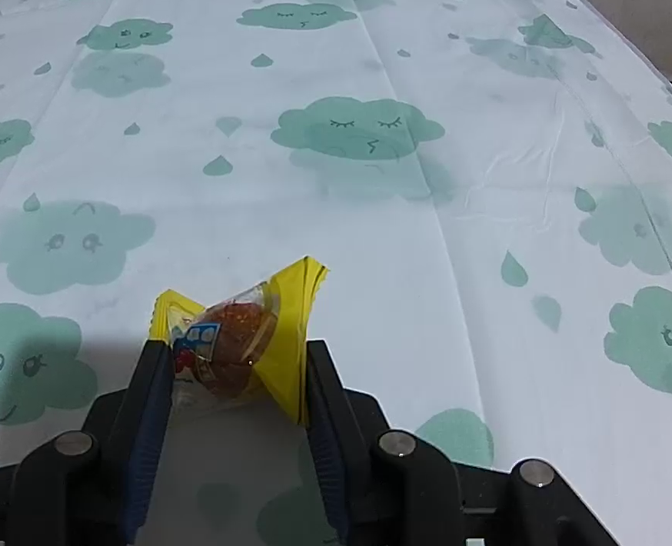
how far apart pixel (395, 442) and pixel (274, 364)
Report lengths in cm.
Roughly 3.5 cm in a straight line.
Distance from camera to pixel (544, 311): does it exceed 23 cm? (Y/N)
N
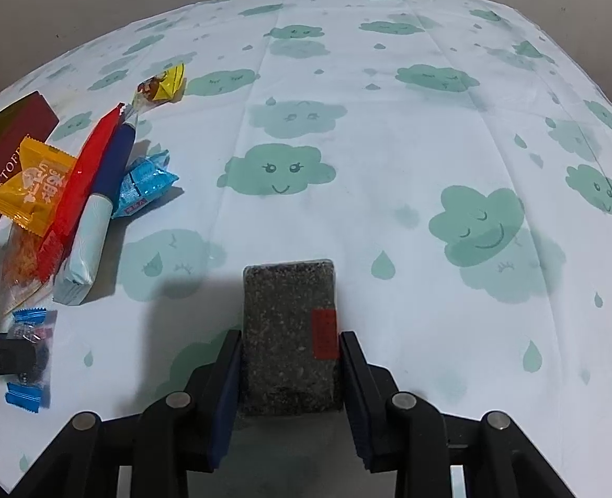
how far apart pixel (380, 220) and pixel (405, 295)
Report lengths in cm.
Roughly 4.2 cm in a straight line.
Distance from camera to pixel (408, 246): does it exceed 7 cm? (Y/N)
Y
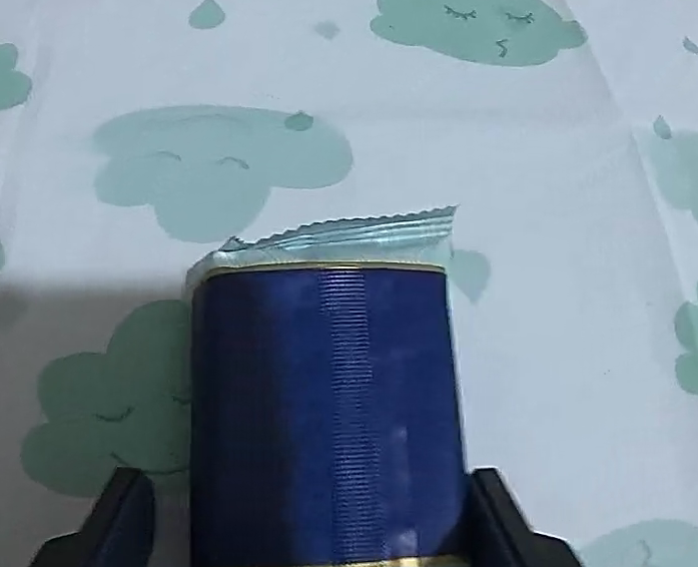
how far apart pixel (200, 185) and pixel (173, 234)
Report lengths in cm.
Roughly 1.5 cm in a straight line.
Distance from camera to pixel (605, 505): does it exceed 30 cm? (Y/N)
N
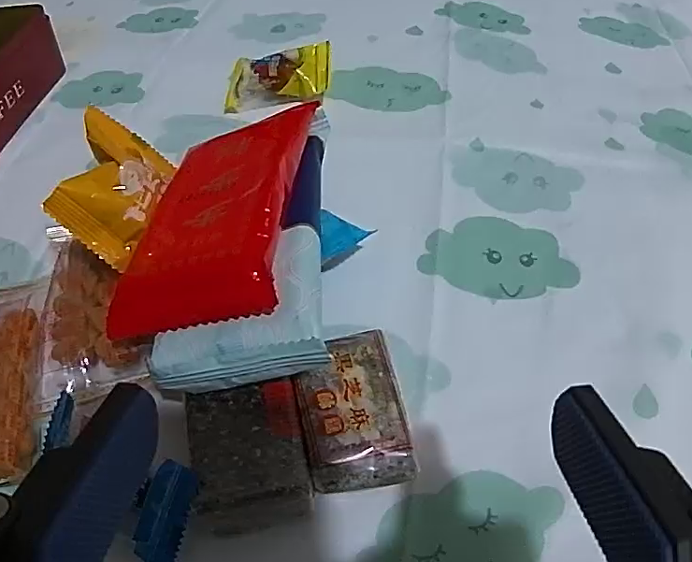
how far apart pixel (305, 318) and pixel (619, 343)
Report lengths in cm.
Roughly 13.1 cm in a straight line.
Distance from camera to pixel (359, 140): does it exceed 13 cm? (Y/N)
Y
